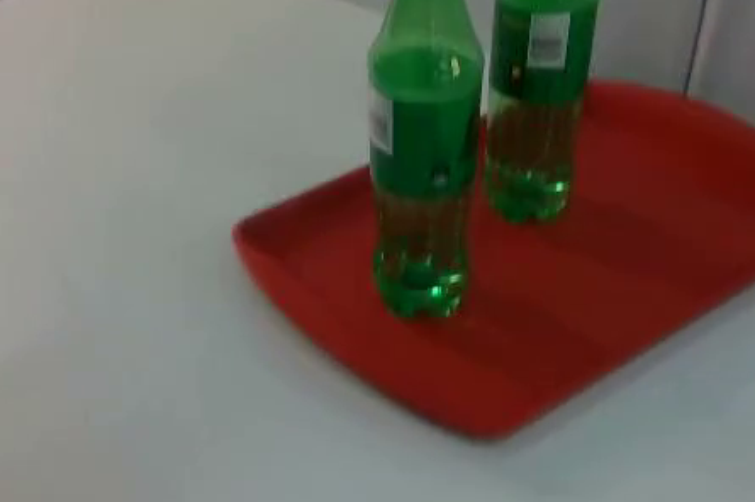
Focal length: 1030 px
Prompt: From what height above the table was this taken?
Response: ~41.7 cm.

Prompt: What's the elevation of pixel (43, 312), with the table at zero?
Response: ~0.0 cm.

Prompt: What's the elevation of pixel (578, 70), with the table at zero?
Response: ~11.3 cm.

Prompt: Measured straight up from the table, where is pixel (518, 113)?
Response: ~8.6 cm.

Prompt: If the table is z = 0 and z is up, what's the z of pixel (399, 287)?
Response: ~2.3 cm.

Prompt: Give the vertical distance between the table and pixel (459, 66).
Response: ~16.6 cm.

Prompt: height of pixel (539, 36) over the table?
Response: ~13.9 cm.

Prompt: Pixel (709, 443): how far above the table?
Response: ~0.0 cm.

